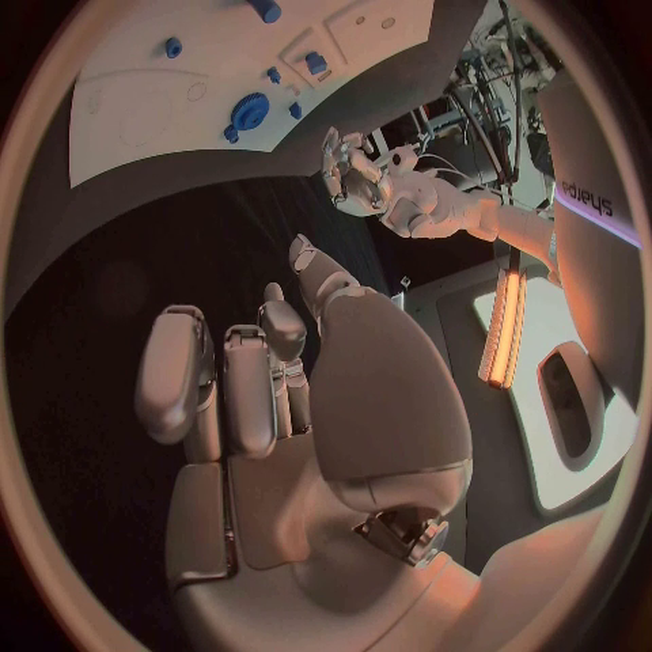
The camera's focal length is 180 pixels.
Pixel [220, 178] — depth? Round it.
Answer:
about 13 in
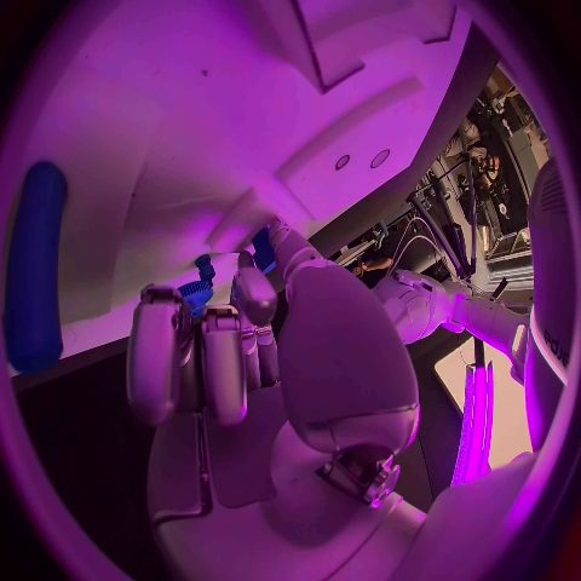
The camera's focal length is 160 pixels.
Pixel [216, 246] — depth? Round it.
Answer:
about 4 in
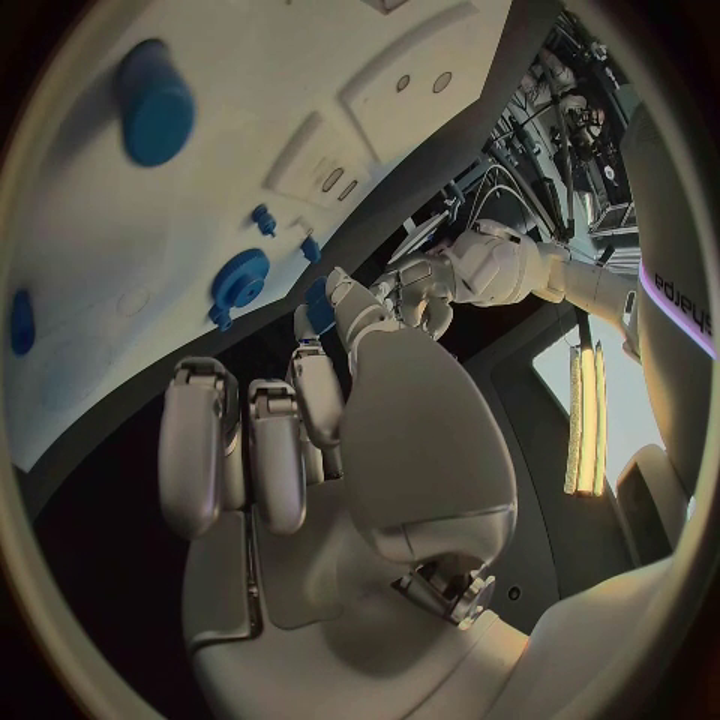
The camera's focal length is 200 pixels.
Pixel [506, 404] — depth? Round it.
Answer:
about 62 in
